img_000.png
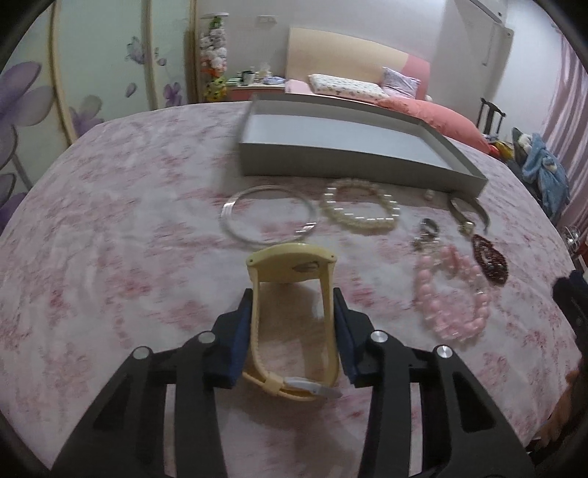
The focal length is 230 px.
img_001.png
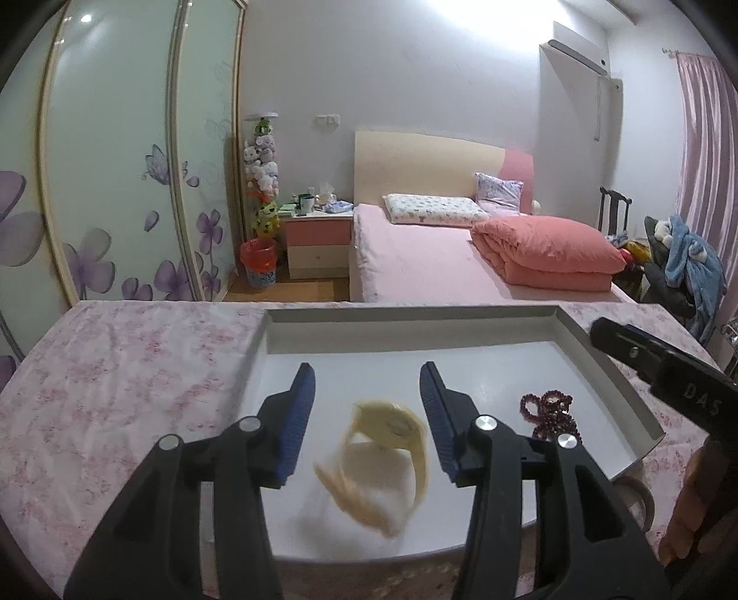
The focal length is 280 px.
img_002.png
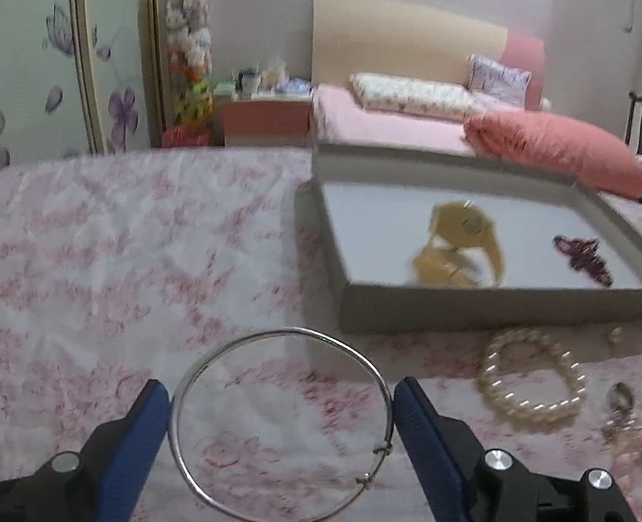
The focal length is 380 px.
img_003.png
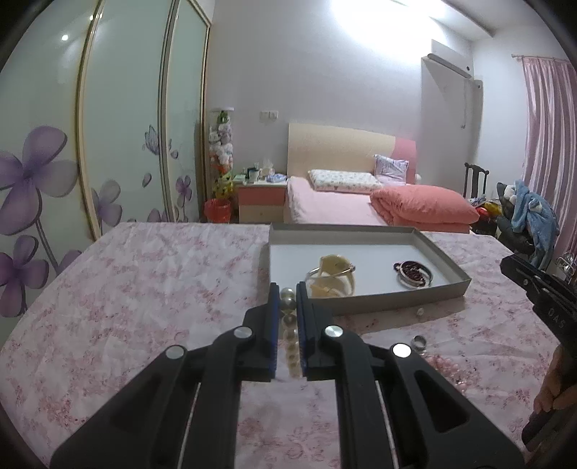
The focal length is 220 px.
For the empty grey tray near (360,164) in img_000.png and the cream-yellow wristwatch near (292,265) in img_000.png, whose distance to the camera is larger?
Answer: empty grey tray
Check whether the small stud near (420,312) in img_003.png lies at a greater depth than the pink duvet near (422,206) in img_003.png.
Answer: Nope
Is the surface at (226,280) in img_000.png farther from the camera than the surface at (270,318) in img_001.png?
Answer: Nope
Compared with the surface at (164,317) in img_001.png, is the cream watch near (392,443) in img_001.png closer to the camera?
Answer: Yep
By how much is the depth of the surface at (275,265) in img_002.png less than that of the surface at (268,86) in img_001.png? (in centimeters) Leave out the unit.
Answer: 128.1
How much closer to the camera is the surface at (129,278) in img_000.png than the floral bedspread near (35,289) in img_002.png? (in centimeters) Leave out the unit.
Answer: 8.0
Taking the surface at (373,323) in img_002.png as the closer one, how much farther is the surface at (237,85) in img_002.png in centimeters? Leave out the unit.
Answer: 163.7
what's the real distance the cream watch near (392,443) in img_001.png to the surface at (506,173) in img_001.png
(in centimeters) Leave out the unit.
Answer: 231.2
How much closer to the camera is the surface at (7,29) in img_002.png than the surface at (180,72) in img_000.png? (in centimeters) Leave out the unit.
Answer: 66.0
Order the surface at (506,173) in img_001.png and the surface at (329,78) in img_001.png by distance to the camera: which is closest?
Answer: surface at (329,78) in img_001.png
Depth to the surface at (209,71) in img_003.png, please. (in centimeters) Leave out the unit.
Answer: 172.0
